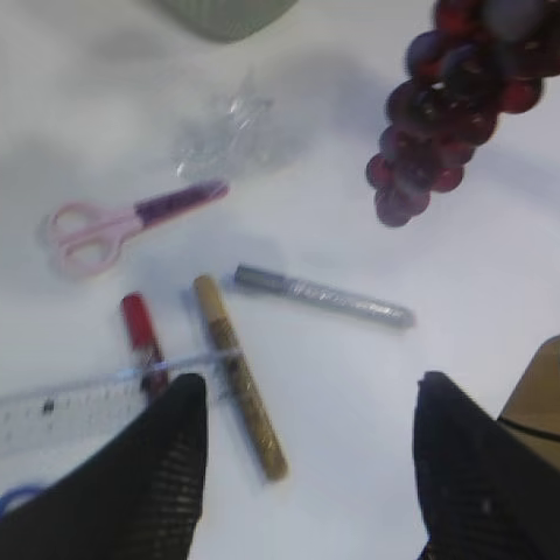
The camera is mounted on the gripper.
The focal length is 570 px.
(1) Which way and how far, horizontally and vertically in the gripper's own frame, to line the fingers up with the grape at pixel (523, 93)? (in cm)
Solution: Right 7.8 cm / up 5.4 cm.
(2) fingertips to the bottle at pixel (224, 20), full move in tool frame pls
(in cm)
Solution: Left 6.5 cm / up 8.7 cm / forward 39.2 cm.
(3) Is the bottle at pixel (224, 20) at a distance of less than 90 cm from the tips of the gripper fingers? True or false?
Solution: True.
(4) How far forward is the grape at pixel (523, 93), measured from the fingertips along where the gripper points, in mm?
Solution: 119 mm.
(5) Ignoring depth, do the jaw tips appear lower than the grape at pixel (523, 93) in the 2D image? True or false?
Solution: True.
